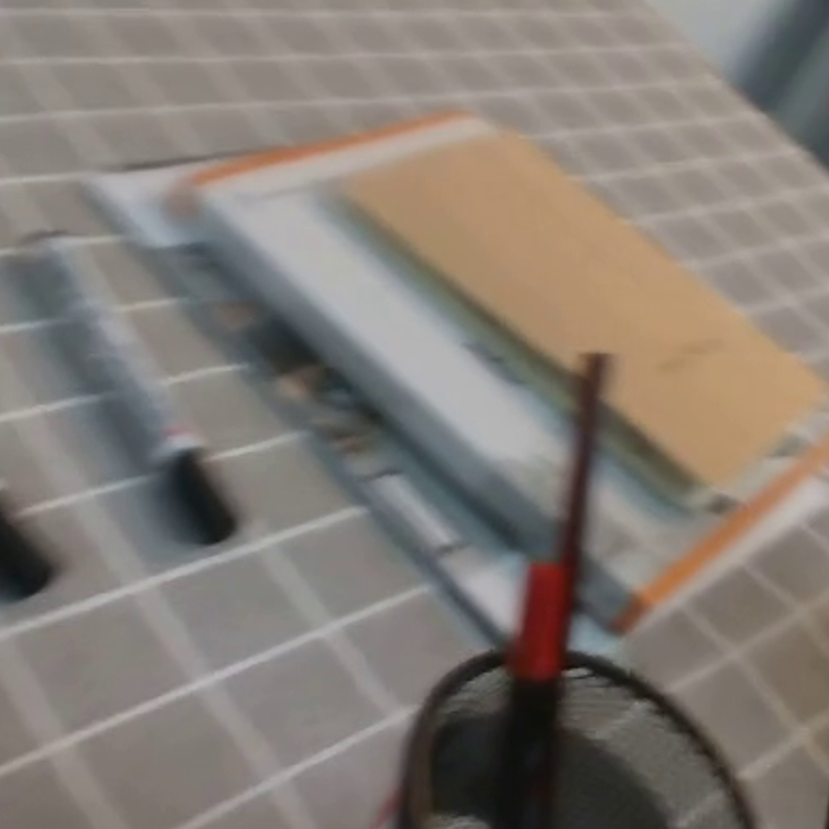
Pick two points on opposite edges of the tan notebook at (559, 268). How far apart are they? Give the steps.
Real span ≈ 20.0 cm
Edge pixels: (417, 154), (774, 442)
Apparent span = √((774 − 417)² + (442 − 154)²) = 459 px
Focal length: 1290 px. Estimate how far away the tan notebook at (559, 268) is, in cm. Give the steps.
Depth = focal length × real span / apparent span = 1290 × 20.0 / 459 = 56.2 cm
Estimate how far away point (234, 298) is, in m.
0.505
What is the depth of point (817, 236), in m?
0.760
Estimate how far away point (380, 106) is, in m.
0.662
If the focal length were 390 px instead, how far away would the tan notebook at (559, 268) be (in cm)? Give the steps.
Depth = focal length × real span / apparent span = 390 × 20.0 / 459 = 17.0 cm
